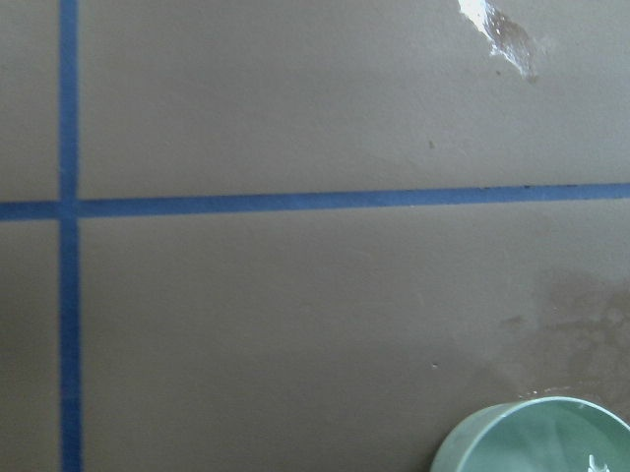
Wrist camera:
- How distant is the surface at <370, 400> from the surface at <564, 450>?
- 13.7 cm
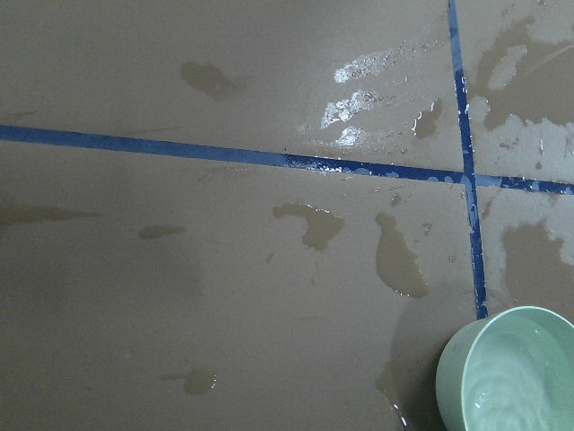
- How distant is the surface at <373, 21> from the surface at <508, 283>?
- 24.2 cm
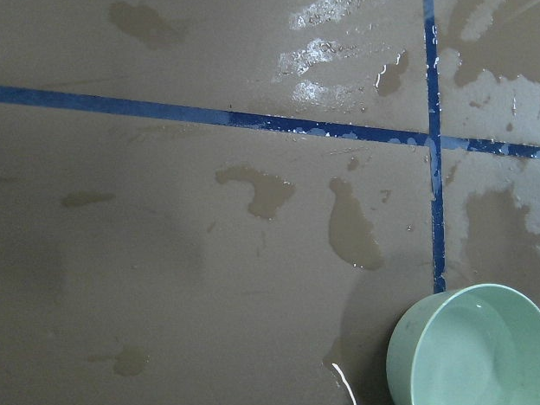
- How distant is the surface at <28, 363> from the surface at <234, 231>?
- 13.4 cm
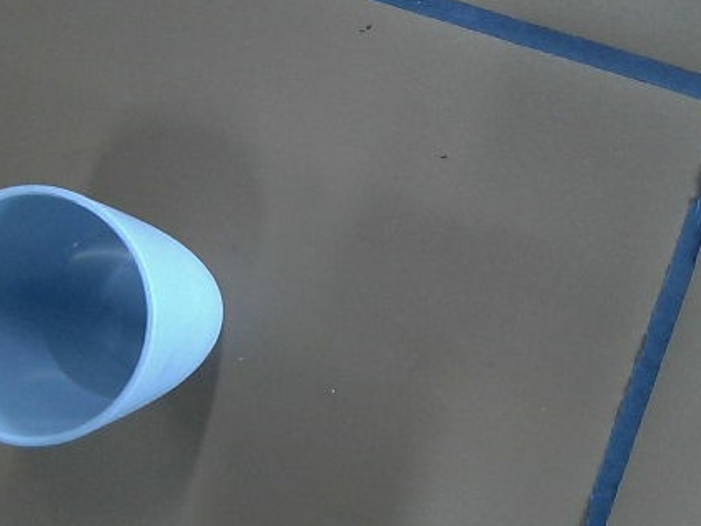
- How distant is the surface at <287, 433> from the surface at <305, 295>?
- 6.0 cm
